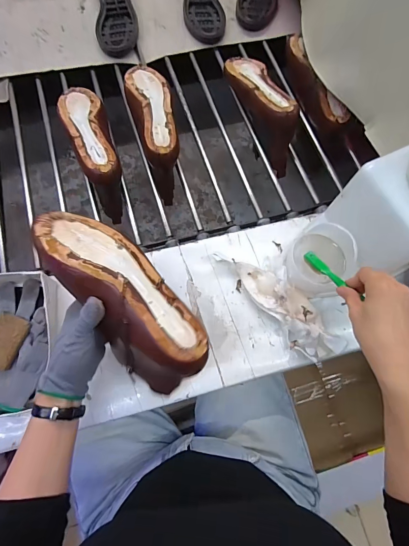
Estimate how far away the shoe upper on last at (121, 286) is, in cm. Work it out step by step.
Edge pixels: (52, 212), (189, 377)
True span ≈ 24.1 cm
Apparent span = sqrt((189 - 52)^2 + (377 - 212)^2) = 214 px
Focal length ≈ 310 px
Distance = focal length * true span / apparent span = 310 * 24.1 / 214 = 34.9 cm
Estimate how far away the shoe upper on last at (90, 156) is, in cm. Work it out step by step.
Edge pixels: (66, 91), (121, 222)
True span ≈ 28.0 cm
Apparent span = sqrt((121 - 66)^2 + (222 - 91)^2) = 142 px
Distance = focal length * true span / apparent span = 310 * 28.0 / 142 = 61.1 cm
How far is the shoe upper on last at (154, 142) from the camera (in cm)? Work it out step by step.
Edge pixels: (129, 69), (172, 203)
True span ≈ 28.3 cm
Apparent span = sqrt((172 - 129)^2 + (203 - 69)^2) = 141 px
Distance = focal length * true span / apparent span = 310 * 28.3 / 141 = 62.2 cm
